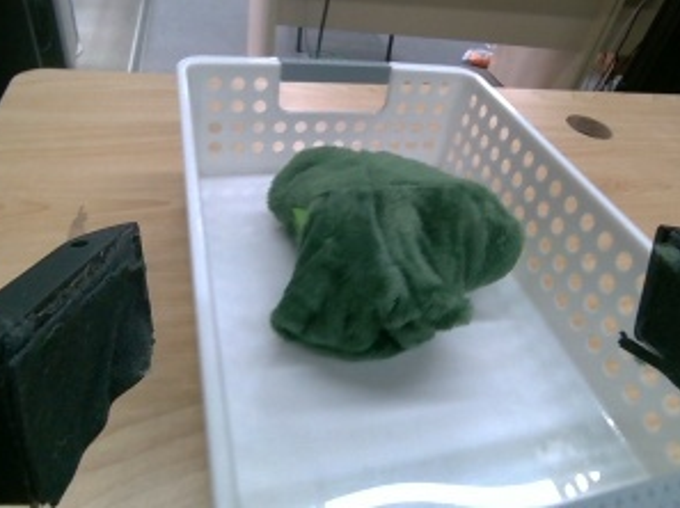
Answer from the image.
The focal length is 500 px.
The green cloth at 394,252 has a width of twelve centimetres.
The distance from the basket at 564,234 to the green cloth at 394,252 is twelve centimetres.
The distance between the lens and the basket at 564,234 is twenty-eight centimetres.
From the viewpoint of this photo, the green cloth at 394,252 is twenty-three centimetres away.
